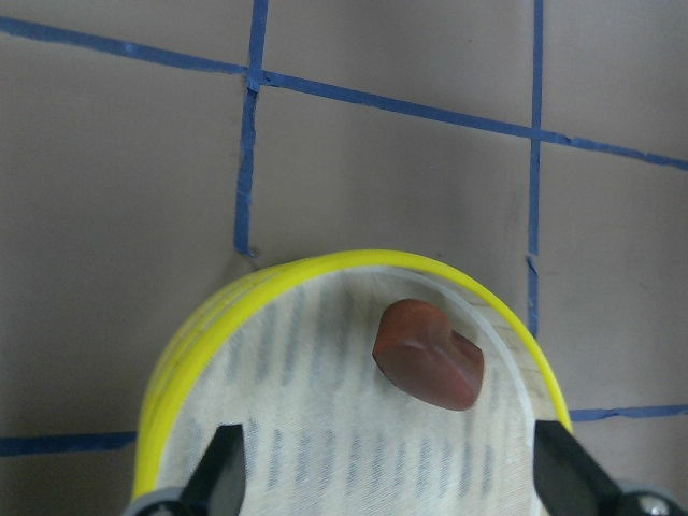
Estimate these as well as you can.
<question>Of the point at (4, 456) and the point at (251, 347), which sits deeper in the scene?</question>
<answer>The point at (4, 456).</answer>
<question>Would you say the point at (233, 125) or the point at (466, 444) is farther from the camera?</question>
<answer>The point at (233, 125).</answer>
<question>whats closer to the camera the point at (292, 251) or the point at (495, 307)</question>
<answer>The point at (495, 307).</answer>
<question>I'd like the distance from the camera to the point at (608, 241). Report lengths in inches.</question>
<answer>17.8 inches.</answer>
